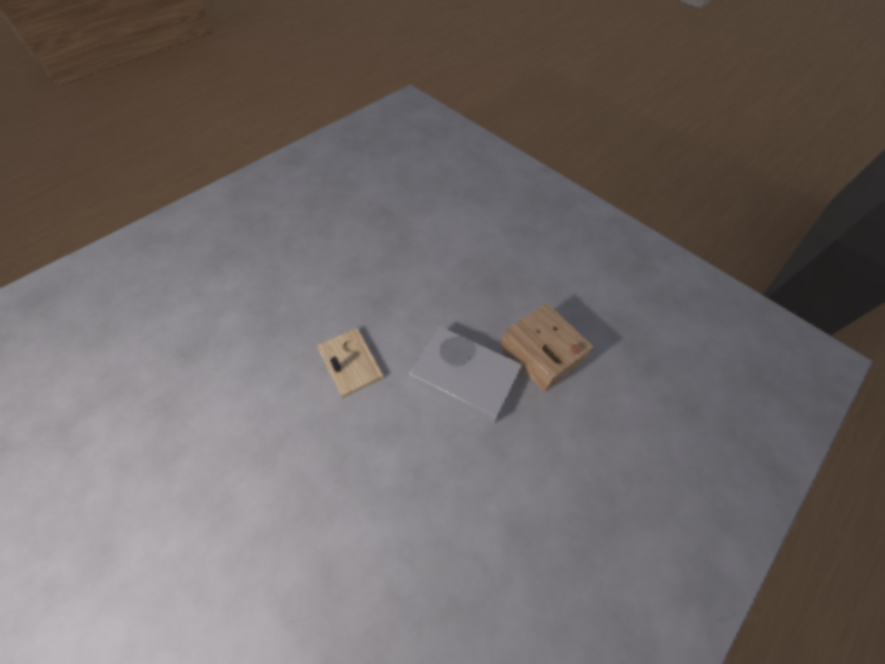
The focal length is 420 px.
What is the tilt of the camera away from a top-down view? Approximately 31 deg
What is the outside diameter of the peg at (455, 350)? Approximately 0.035 m
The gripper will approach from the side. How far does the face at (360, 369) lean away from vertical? Approximately 90 deg
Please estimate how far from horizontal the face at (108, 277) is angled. Approximately 0 deg
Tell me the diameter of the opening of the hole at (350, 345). Approximately 0.017 m
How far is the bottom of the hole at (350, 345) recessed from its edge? Approximately 0.005 m
